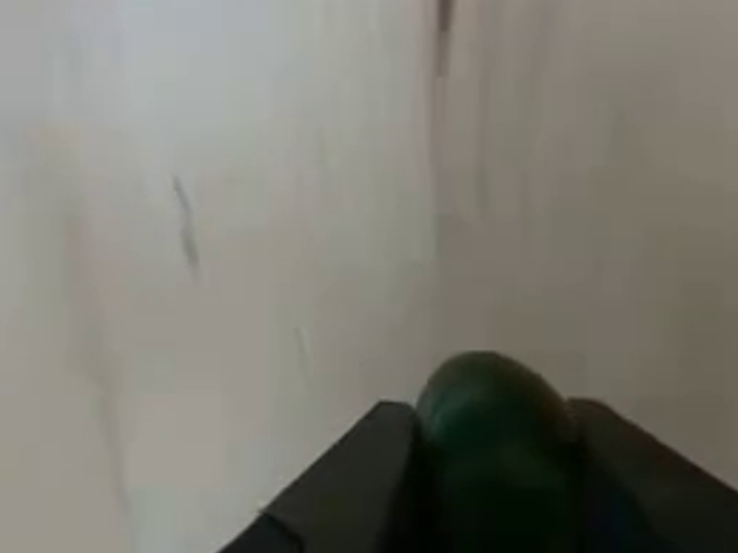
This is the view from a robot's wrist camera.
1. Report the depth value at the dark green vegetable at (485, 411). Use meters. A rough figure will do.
Roughly 0.09 m from the viewpoint.
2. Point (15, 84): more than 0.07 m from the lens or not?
yes
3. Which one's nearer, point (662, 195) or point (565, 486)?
Point (565, 486) is closest.
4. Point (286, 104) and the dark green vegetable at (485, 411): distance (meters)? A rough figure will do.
Looks like 0.05 m.
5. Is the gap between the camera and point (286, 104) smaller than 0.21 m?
yes
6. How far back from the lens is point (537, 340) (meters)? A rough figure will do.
About 0.13 m from the camera.
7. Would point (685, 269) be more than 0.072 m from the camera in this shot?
yes
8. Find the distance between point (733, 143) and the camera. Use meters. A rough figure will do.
Somewhere near 0.12 m.
